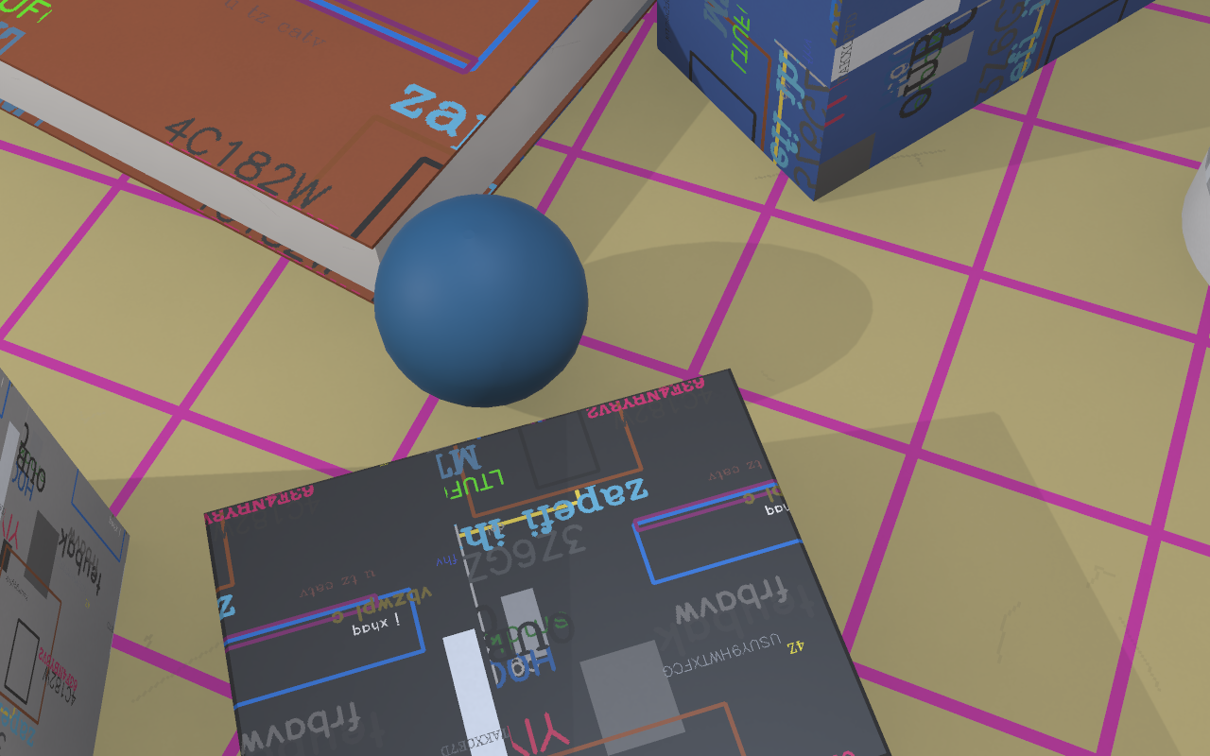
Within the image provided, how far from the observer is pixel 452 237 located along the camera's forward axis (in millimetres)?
237

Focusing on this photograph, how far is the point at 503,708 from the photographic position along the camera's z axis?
20.2 cm

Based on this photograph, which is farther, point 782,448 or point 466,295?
point 782,448

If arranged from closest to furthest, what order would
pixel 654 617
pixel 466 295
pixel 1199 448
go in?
pixel 654 617 < pixel 466 295 < pixel 1199 448

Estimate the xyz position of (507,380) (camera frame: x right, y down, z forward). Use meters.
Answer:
(-0.017, 0.000, 0.241)

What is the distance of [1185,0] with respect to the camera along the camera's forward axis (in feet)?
1.04

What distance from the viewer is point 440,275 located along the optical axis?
0.23 meters

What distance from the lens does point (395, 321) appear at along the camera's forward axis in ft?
0.79

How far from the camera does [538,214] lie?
0.810 ft

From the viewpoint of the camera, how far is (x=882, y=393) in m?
0.26

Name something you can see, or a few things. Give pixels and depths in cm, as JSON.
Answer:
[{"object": "ball", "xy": [480, 300], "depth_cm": 23.4}]

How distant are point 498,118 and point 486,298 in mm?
64

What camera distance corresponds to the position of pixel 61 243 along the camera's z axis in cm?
29.0

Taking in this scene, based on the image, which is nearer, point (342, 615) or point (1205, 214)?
point (342, 615)

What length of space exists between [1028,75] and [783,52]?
72mm

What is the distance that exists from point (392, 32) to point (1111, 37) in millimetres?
163

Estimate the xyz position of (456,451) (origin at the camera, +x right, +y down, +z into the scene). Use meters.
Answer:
(-0.025, 0.012, 0.226)

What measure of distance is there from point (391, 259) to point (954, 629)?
0.12 m
